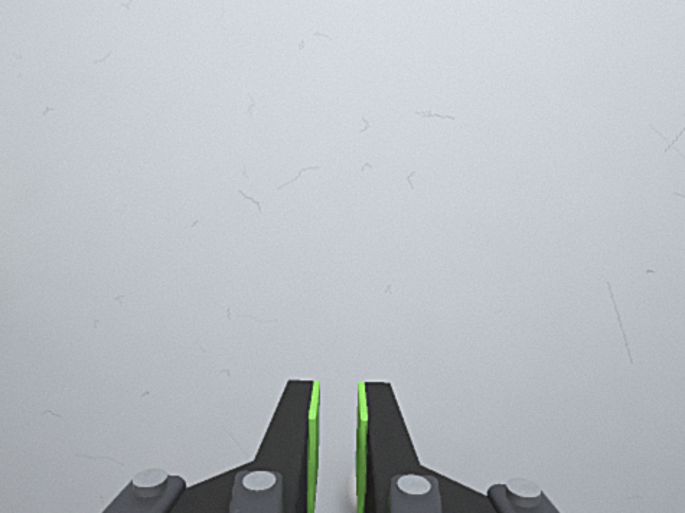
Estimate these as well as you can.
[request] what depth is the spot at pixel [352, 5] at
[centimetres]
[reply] 20.5 centimetres.
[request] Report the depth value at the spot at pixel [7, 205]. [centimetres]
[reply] 21.9 centimetres.
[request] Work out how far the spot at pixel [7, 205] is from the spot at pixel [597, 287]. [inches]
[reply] 10.0 inches.
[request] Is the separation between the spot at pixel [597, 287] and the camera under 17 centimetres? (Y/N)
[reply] N.
